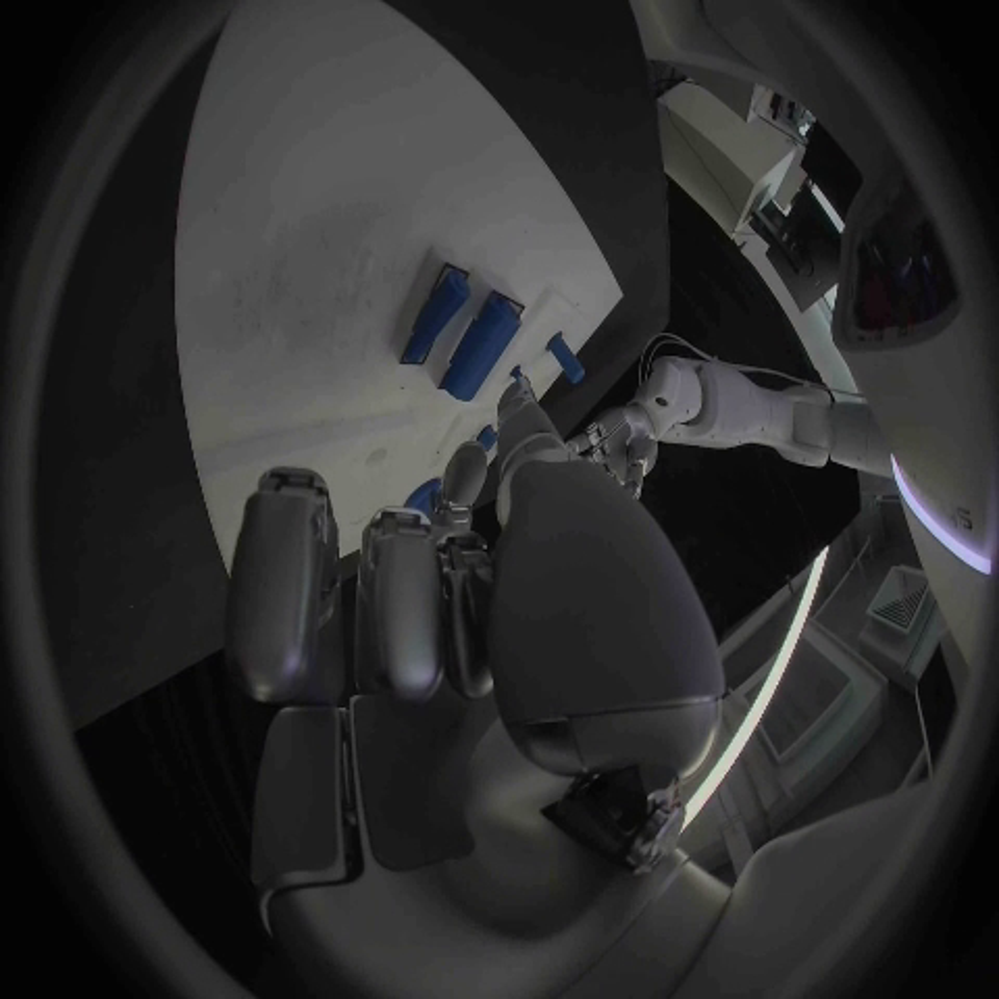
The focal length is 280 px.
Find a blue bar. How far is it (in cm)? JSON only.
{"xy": [452, 290], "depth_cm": 12.8}
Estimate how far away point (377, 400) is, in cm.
18.8
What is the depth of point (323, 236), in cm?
8.5
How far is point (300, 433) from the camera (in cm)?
15.0
